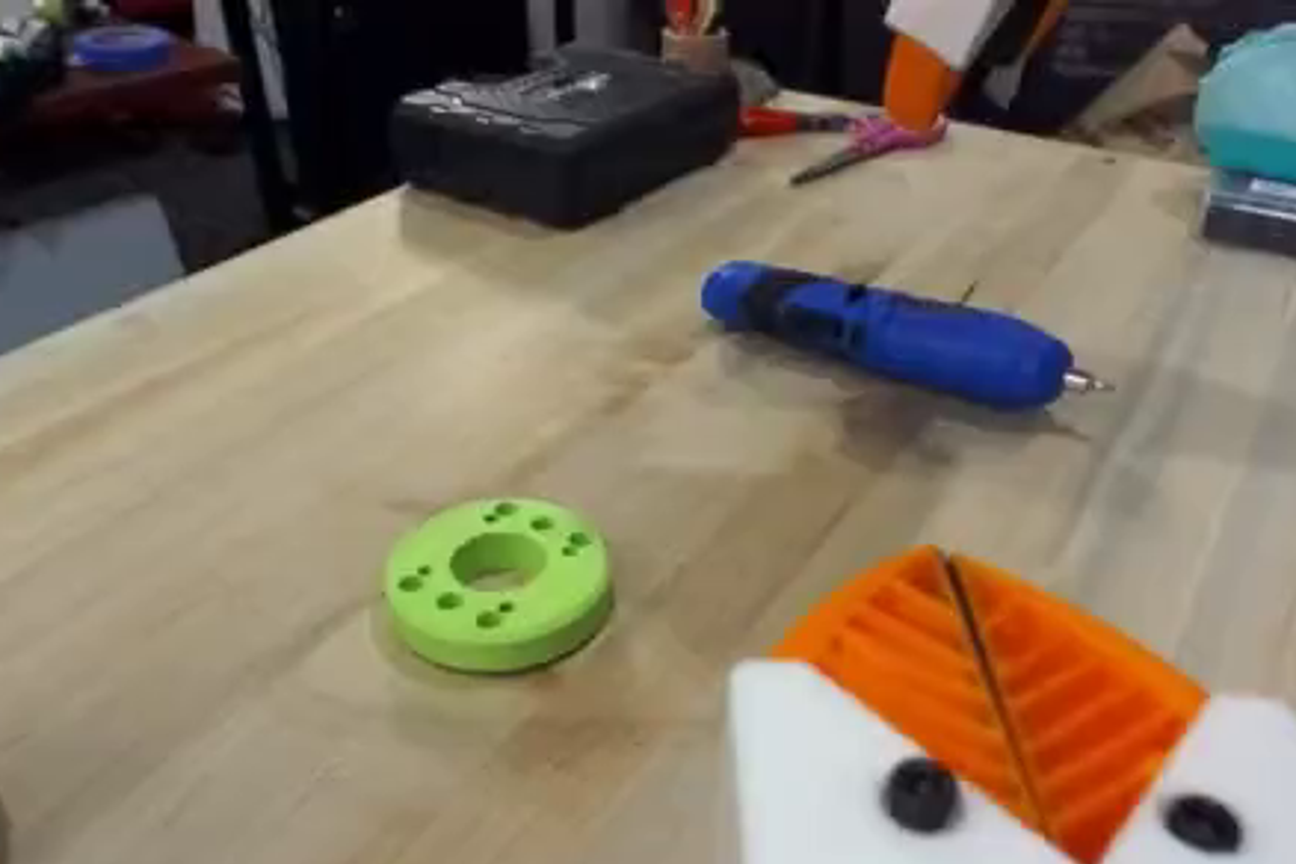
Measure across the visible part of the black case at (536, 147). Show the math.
Actual size: about 26.2 cm
Opposite edges: (410, 186), (736, 86)
Size in pixels = sqrt((736 - 410)^2 + (186 - 86)^2) = 341 px
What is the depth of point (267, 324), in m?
0.62
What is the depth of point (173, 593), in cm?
43.5
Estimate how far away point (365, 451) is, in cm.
52.0
